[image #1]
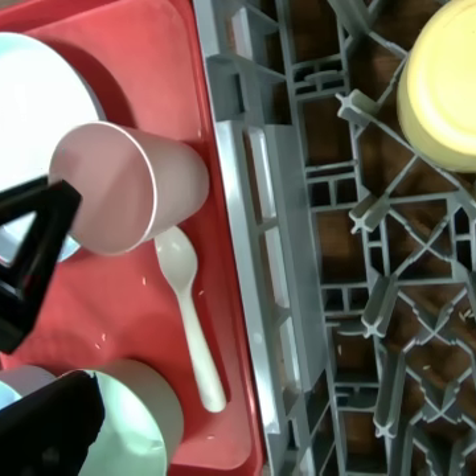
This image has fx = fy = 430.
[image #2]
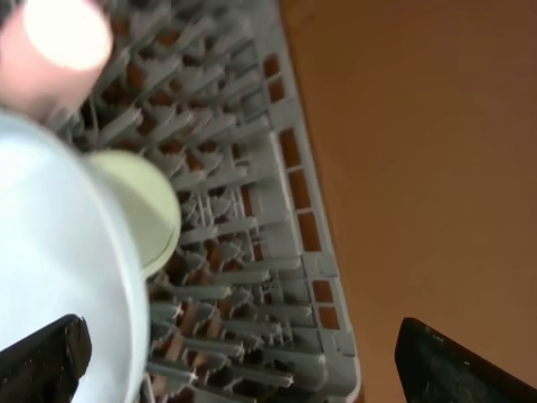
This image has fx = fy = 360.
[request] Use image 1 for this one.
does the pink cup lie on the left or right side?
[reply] left
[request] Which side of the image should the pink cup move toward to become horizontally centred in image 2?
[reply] right
